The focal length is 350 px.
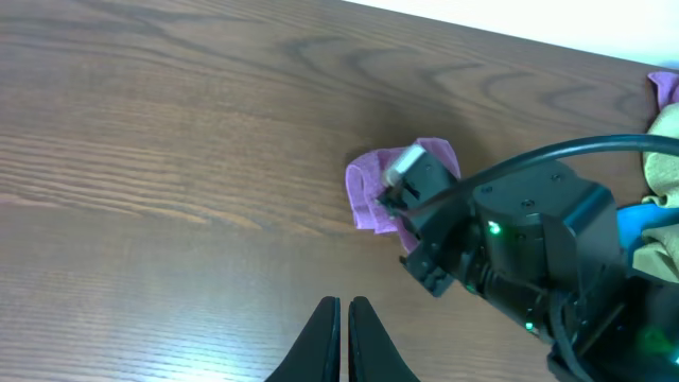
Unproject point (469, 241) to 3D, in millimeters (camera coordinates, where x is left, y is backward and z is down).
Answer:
(-101, -272, 40)

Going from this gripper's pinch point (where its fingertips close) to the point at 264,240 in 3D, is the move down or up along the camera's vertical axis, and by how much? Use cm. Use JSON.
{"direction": "down", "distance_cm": 2.5}

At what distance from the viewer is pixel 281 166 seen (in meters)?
0.436

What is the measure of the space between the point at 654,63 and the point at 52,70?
91.0cm

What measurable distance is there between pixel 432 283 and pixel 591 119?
0.433m

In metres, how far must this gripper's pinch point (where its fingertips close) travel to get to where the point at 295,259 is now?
0.324

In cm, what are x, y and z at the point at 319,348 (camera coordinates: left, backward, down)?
(0.4, -6.5, 3.0)

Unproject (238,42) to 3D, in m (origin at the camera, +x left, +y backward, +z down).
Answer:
(0.141, -0.466, -0.201)

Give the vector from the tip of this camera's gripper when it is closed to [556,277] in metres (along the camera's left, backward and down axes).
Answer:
(-0.121, -0.095, 0.014)

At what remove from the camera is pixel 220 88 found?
44.5cm

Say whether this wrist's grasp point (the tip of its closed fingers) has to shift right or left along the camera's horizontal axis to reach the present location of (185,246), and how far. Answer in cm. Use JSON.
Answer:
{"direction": "left", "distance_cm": 17.9}

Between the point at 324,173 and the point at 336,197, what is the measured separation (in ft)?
0.117

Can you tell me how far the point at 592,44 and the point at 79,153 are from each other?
762 mm

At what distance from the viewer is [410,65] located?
0.504m

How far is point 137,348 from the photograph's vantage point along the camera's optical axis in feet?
1.184

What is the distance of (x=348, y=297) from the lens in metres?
0.412

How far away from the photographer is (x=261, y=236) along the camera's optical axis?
411mm

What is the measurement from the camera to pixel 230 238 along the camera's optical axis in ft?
1.326

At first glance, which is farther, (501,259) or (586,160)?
(586,160)

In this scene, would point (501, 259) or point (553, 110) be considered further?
point (553, 110)

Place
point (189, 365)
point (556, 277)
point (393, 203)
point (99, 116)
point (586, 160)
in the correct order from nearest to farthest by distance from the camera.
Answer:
point (556, 277), point (393, 203), point (189, 365), point (99, 116), point (586, 160)

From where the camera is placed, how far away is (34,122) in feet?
1.299

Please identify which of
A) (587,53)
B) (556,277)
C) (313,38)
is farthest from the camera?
(587,53)

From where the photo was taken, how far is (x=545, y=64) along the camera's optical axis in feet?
1.806

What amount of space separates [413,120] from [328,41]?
16.5 cm

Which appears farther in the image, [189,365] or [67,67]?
[67,67]

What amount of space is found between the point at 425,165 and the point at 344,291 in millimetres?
205
